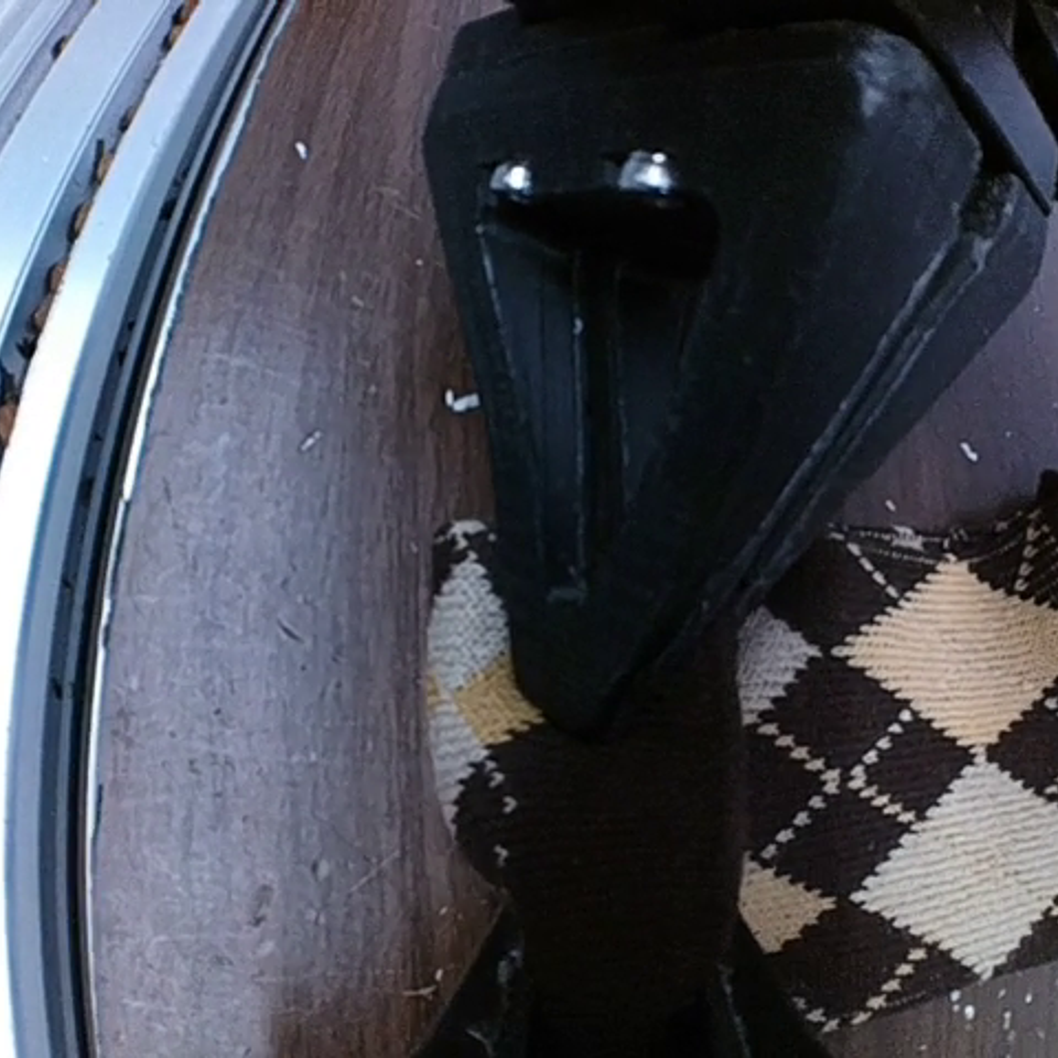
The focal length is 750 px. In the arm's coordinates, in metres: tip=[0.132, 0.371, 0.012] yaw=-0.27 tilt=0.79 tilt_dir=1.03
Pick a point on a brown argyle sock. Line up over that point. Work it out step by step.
Brown argyle sock: at (1019, 761)
Going straight down, the gripper lands at: (617, 925)
Error right in the image ≈ 0.072 m
Error up in the image ≈ 0.018 m
Image right, in the arm's axes = (cos(yaw), sin(yaw)) = (cos(-0.27), sin(-0.27)) = (0.964, -0.267)
Image up, in the arm's axes = (-sin(yaw), cos(yaw)) = (0.267, 0.964)
Move = error right * image right + error up * image up = 0.072 * (0.964, -0.267) + 0.018 * (0.267, 0.964) = (0.074, -0.002) m
New position = tip + move = (0.132, 0.371) + (0.074, -0.002) = (0.206, 0.369) m
Distance to move = sqrt(0.074^2 + (-0.002)^2) = 0.074 m
Lined up before moving (within 0.02 m)? 0.074 >= 0.02, so no
